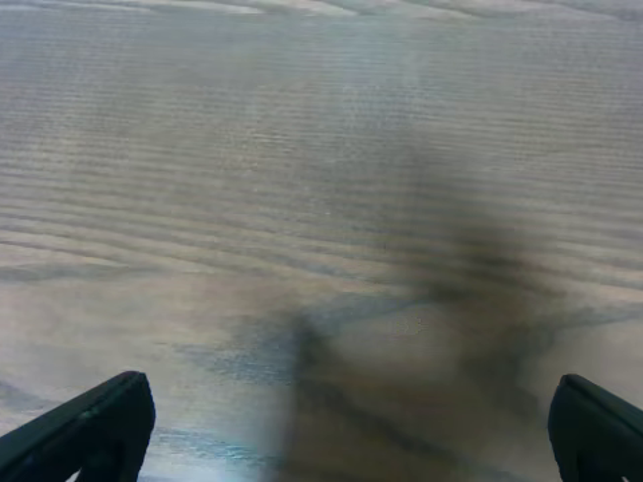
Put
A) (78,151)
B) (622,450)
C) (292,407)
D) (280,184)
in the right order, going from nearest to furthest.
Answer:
(622,450)
(292,407)
(280,184)
(78,151)

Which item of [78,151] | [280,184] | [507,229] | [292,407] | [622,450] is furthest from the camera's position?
[78,151]

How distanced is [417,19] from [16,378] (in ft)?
0.939

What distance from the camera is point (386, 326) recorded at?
18.7 centimetres

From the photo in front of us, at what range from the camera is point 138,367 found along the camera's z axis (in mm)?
192

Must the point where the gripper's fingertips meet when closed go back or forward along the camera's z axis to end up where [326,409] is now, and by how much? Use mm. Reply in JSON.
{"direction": "forward", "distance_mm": 81}

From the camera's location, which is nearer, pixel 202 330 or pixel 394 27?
pixel 202 330

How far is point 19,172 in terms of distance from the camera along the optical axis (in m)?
0.247

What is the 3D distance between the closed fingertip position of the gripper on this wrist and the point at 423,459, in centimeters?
9.2

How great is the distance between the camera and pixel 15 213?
0.770ft

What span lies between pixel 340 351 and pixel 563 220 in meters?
0.121

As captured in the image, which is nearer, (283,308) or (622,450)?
(622,450)

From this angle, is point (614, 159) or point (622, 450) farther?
point (614, 159)

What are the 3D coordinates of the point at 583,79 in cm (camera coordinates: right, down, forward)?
(14.7, -9.1, 23.4)

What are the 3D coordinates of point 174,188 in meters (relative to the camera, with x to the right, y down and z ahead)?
(-0.076, -0.027, 0.231)

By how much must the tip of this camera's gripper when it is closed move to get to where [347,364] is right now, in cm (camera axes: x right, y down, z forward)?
(0.7, 1.8, 8.7)

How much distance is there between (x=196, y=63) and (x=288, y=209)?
0.122m

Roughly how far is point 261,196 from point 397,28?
140mm

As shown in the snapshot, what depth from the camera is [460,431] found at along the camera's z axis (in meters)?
0.166

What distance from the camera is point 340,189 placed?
0.720 ft

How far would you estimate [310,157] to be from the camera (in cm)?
23.0

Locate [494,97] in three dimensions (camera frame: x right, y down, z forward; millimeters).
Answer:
(96, -80, 235)

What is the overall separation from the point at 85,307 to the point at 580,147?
25.5cm

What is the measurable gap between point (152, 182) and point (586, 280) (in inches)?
8.56

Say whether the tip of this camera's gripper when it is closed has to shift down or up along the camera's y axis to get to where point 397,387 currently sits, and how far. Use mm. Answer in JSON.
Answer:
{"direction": "down", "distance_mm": 26}

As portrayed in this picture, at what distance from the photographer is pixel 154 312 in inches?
7.96

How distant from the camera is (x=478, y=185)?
21.2 centimetres
